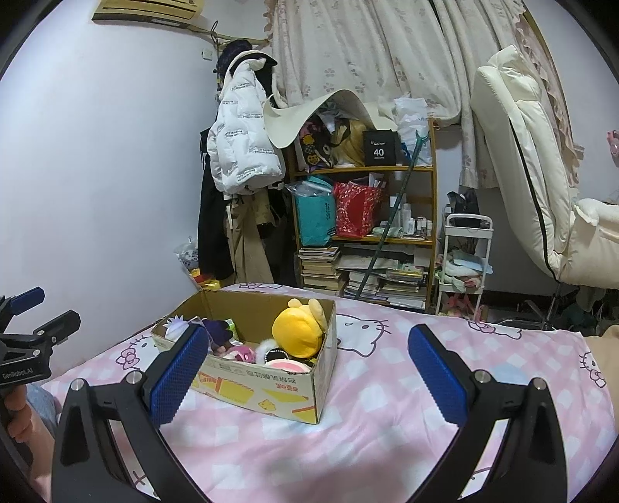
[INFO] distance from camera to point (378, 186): 102.0 cm
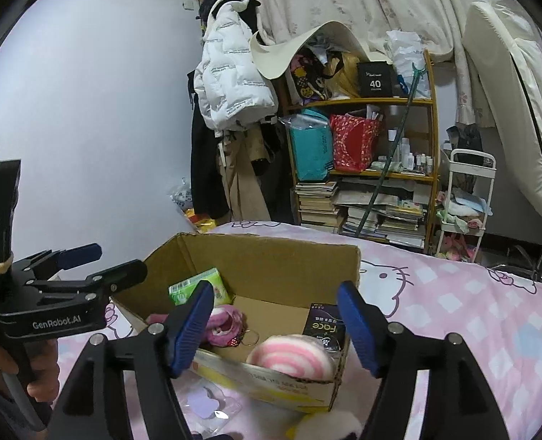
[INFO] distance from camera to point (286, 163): 121.8 cm
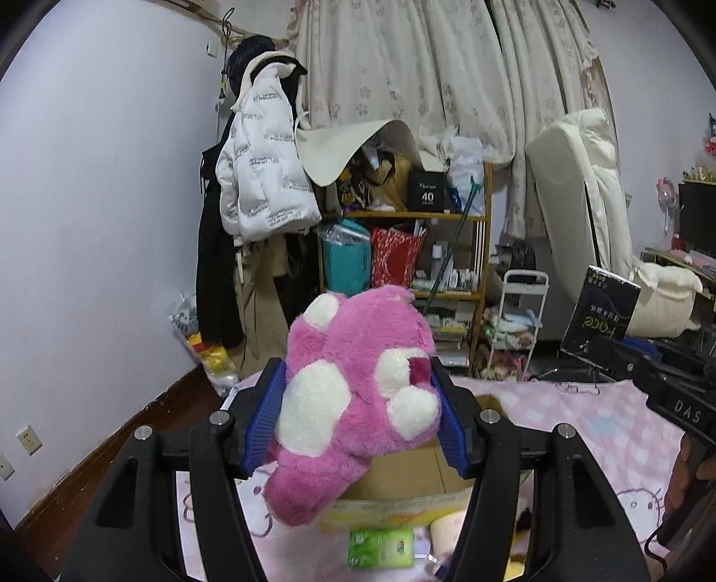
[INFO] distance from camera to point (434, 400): 8.5 cm
